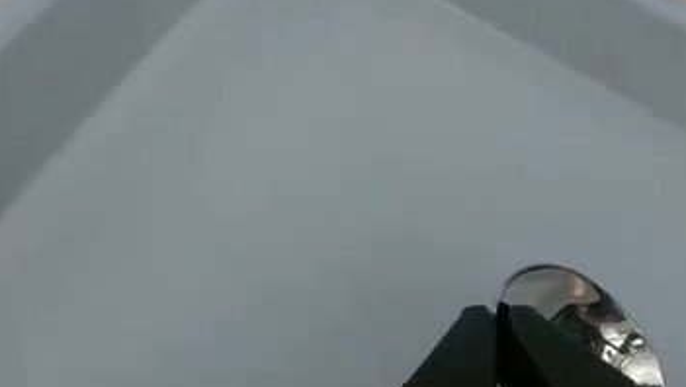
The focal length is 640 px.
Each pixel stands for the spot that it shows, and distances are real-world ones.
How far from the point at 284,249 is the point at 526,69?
8.4 centimetres

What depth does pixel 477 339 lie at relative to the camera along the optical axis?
0.289ft

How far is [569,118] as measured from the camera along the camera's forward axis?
0.167 metres

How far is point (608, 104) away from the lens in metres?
0.169

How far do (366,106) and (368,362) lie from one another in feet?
0.214

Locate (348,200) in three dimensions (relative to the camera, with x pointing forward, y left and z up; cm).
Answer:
(15.3, -0.2, -0.2)

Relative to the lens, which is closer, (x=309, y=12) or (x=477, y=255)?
(x=477, y=255)

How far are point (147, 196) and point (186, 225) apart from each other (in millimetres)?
11

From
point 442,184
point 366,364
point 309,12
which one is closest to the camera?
point 366,364

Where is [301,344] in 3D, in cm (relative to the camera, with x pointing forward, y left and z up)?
(13.7, 0.8, -3.3)

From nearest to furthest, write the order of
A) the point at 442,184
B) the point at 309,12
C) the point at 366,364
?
1. the point at 366,364
2. the point at 442,184
3. the point at 309,12

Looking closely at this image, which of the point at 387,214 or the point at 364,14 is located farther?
the point at 364,14

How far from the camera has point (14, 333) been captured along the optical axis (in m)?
0.135

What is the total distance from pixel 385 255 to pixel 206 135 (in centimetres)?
5.2

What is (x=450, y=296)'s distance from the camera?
0.144 m

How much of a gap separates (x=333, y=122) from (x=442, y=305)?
5.4 cm

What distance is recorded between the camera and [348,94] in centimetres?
16.6

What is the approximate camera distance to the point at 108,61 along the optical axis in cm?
15.8

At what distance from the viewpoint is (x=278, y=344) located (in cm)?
13.7

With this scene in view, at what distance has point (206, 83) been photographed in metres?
0.165

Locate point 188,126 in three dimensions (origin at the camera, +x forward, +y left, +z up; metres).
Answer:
(0.159, 0.036, 0.016)

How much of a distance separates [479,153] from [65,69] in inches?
3.83
